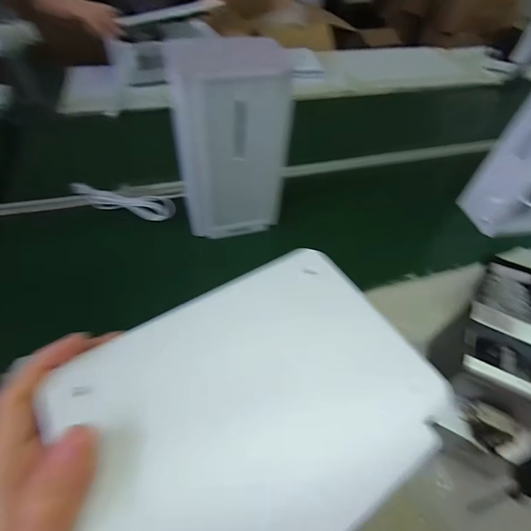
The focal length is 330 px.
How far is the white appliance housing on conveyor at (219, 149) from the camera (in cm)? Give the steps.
Edges: (223, 37), (250, 233)
Physical size: about 38.2 cm
Apparent size = sqrt((250 - 223)^2 + (233 - 37)^2) = 198 px
Depth = focal length * physical size / apparent size = 330 * 38.2 / 198 = 63.7 cm
